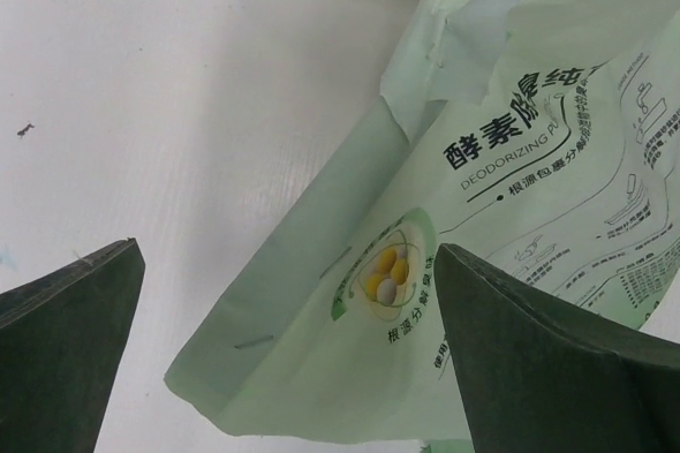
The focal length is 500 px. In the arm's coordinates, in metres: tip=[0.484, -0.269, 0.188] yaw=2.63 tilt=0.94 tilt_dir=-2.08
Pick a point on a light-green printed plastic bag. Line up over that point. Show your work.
Light-green printed plastic bag: at (527, 155)
Going straight down, the gripper lands at: (289, 249)
Offset right in the image ≈ 0.078 m
Offset up in the image ≈ 0.030 m
Image right, in the arm's axes = (cos(yaw), sin(yaw)) = (cos(2.63), sin(2.63)) = (-0.872, 0.490)
Image up, in the arm's axes = (-sin(yaw), cos(yaw)) = (-0.490, -0.872)
Move = offset right * image right + offset up * image up = 0.078 * (-0.872, 0.490) + 0.030 * (-0.490, -0.872) = (-0.083, 0.012) m
Goal = tip + move = (0.484, -0.269) + (-0.083, 0.012) = (0.401, -0.257) m
Distance to move = sqrt((-0.083)^2 + 0.012^2) = 0.084 m
Lined up before the move (within 0.02 m)? 0.084 >= 0.02, so no
